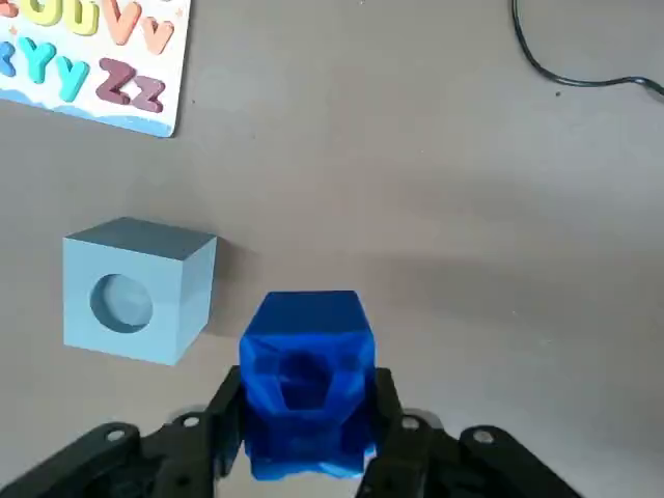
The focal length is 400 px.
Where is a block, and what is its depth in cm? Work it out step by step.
Pixel: (137, 275)
Opposite edges: (63, 276), (209, 302)
Size in pixels = sqrt((209 - 63)^2 + (302 - 276)^2) = 148 px
Actual size: about 11.7 cm
Distance = focal length * actual size / size in pixels = 400 * 11.7 / 148 = 31.6 cm
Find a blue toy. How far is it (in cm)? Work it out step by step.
Pixel: (307, 350)
Opposite edges: (243, 385), (365, 385)
Size in pixels = 365 - 243 = 122 px
Actual size: about 4.0 cm
Distance = focal length * actual size / size in pixels = 400 * 4.0 / 122 = 13.1 cm
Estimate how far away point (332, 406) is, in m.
0.127
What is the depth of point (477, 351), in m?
0.393
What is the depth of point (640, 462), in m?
0.422
